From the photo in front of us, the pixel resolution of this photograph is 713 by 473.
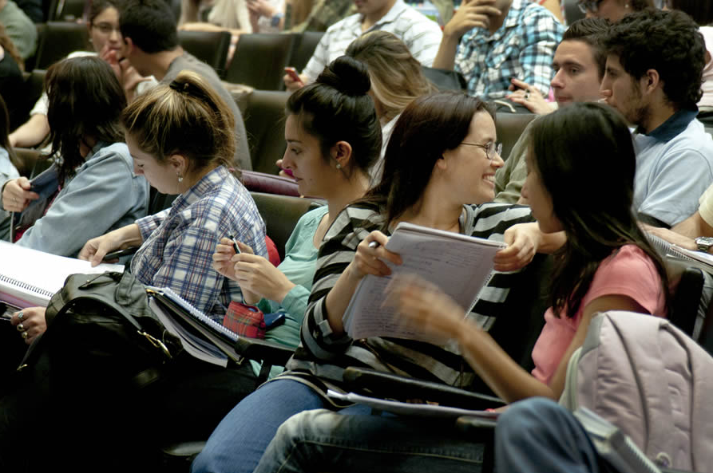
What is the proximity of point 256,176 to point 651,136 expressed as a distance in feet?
4.78

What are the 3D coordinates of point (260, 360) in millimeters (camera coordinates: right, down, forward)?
(-232, 302, 4480)

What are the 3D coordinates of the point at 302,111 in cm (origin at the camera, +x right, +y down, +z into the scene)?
(-14, -33, 483)

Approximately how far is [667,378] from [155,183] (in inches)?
108

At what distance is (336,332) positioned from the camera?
3987 mm

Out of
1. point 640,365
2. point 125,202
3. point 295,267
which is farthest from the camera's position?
point 125,202

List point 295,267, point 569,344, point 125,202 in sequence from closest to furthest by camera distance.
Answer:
point 569,344 < point 295,267 < point 125,202

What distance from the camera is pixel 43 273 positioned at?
5139mm

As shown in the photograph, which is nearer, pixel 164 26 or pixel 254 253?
pixel 254 253

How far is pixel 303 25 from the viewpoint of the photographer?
11.0 metres

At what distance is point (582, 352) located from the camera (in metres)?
2.84

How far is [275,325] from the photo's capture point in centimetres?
472

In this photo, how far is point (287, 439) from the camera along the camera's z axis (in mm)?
3415

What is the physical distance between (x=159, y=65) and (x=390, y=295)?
5043 mm

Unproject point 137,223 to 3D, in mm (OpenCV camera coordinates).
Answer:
(-675, -39, 5701)

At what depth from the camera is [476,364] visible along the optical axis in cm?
326

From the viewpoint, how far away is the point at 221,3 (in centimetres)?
1296

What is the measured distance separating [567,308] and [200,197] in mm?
1866

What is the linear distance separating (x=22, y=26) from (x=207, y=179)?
8.10m

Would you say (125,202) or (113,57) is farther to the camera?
(113,57)

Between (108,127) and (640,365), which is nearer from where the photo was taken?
(640,365)

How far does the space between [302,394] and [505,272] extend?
518 millimetres

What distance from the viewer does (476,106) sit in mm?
4149
